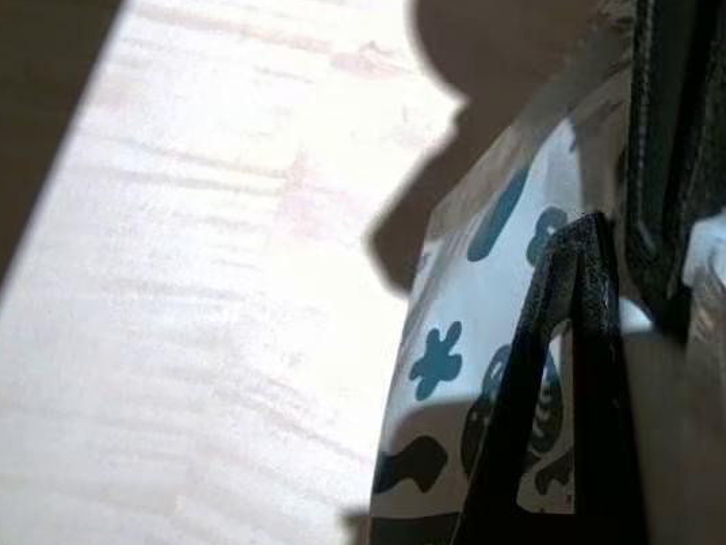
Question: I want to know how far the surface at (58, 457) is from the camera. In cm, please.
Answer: The camera is 30.1 centimeters from the surface at (58, 457).

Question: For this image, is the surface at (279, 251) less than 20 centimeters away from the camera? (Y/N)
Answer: N

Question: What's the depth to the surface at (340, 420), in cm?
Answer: Roughly 29.9 centimeters.

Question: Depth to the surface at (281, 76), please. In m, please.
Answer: It's roughly 0.329 meters from the lens.

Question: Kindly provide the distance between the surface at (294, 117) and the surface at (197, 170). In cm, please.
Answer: Around 3.9 centimeters.

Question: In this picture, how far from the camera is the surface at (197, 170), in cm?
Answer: Somewhere near 32.3 centimeters.

